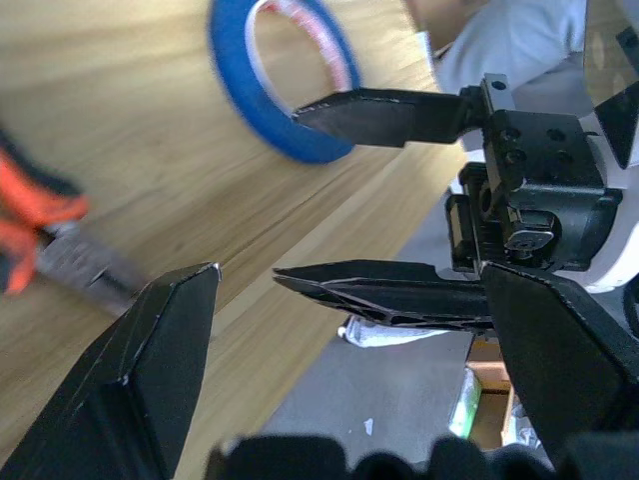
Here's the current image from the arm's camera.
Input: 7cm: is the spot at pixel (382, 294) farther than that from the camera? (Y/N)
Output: Y
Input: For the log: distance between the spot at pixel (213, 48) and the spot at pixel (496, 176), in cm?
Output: 14.9cm
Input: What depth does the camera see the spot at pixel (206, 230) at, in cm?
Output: 17.5cm
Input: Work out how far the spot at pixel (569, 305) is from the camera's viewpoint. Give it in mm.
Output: 73mm
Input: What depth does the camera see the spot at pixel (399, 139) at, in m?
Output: 0.174m
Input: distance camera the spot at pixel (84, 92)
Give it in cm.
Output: 14.6cm
